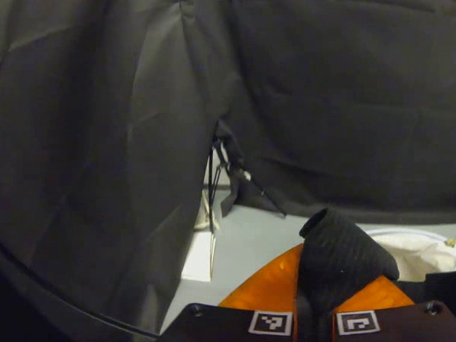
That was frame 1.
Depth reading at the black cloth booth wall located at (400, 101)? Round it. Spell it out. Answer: fifty-eight centimetres
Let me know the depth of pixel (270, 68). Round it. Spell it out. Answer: seventy-two centimetres
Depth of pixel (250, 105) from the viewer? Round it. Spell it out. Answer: eighty-nine centimetres
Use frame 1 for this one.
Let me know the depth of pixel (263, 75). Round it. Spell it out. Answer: seventy-five centimetres
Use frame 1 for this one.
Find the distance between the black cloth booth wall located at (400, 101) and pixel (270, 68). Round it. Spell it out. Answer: forty-five centimetres
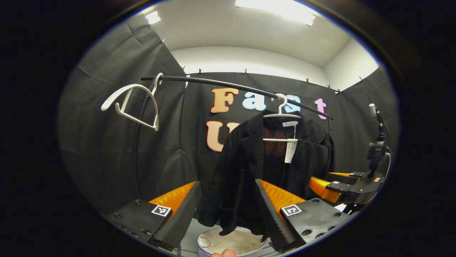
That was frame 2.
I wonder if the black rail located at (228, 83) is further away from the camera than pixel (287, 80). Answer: nope
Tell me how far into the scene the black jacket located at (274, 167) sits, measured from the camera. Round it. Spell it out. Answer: thirty-two centimetres
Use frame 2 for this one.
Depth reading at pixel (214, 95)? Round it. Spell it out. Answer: one hundred eight centimetres
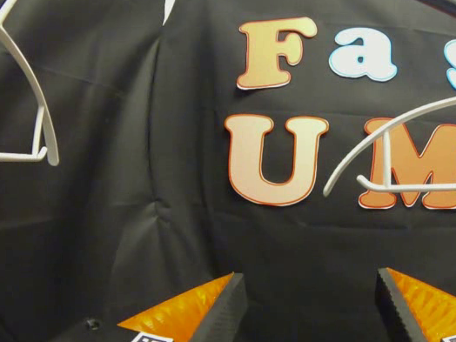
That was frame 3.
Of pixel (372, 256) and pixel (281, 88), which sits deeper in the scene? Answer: pixel (281, 88)
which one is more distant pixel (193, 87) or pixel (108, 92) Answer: pixel (193, 87)
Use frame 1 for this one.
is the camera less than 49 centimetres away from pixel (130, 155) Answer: nope
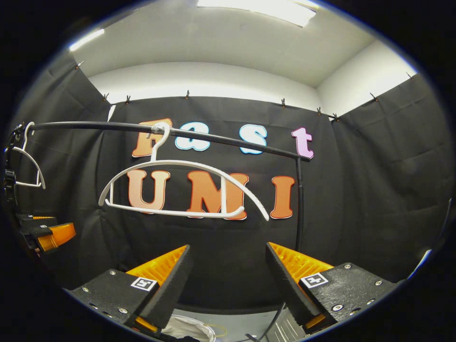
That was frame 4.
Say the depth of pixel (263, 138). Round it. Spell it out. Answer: one hundred four centimetres
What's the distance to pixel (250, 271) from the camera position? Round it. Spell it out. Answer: seventy-eight centimetres
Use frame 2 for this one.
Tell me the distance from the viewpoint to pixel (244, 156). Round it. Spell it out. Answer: thirty-five centimetres
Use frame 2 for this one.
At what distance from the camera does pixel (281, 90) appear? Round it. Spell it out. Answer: one hundred five centimetres
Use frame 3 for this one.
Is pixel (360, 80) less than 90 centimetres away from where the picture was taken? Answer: yep
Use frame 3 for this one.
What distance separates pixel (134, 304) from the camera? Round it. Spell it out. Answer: seventy-eight centimetres
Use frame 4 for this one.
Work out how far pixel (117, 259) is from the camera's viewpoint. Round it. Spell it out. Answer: seventy-eight centimetres
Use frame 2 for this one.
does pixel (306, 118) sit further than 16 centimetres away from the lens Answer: yep
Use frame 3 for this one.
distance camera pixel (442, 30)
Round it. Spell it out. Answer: sixty-five centimetres
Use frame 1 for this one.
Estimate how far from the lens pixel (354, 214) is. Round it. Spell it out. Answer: one hundred four centimetres
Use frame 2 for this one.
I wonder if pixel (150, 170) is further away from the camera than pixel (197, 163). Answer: nope
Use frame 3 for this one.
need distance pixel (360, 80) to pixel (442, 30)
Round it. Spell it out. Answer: forty-three centimetres
